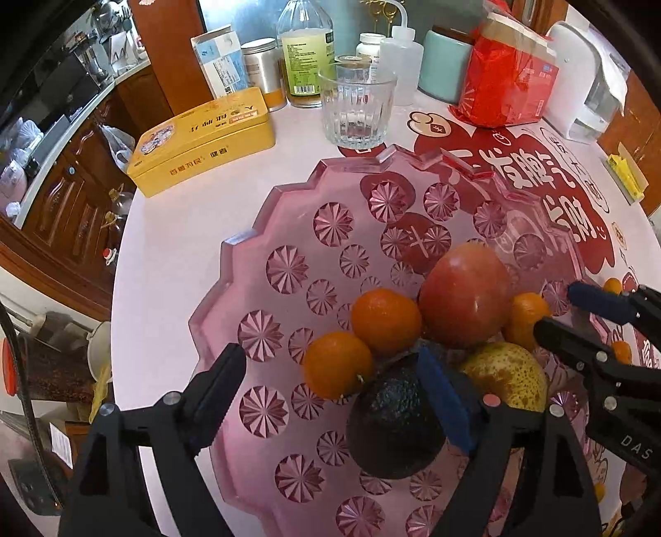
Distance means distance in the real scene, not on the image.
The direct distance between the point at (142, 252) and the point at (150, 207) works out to 6.4 centimetres.
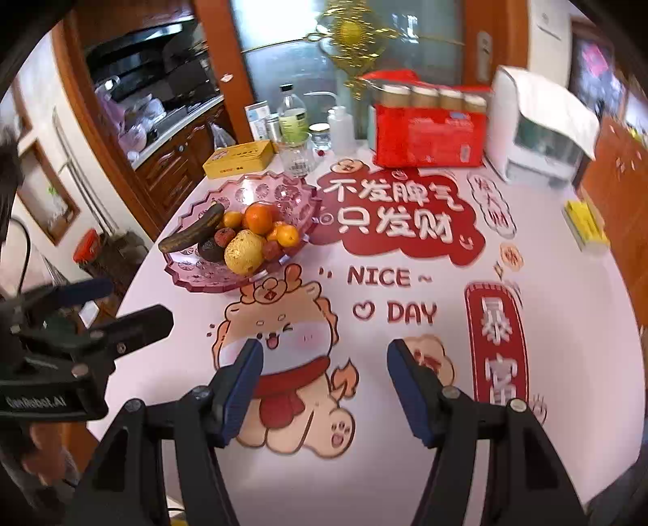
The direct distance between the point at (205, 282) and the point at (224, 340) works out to 8.9 centimetres.
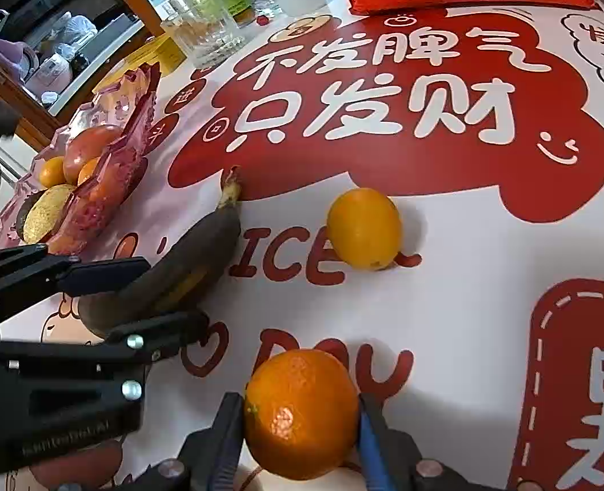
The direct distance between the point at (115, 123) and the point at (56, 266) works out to 25.1 centimetres.
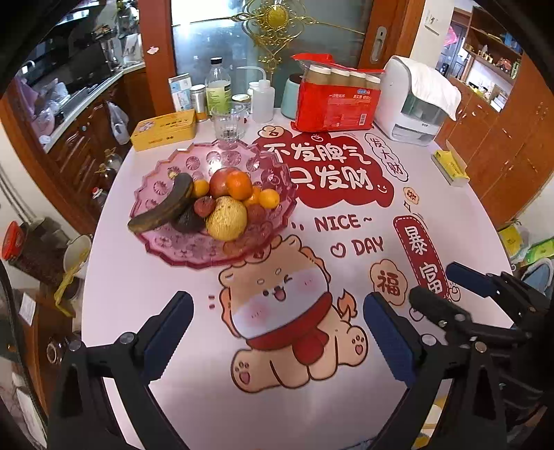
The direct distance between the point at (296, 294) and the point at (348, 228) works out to 16.5 centimetres.
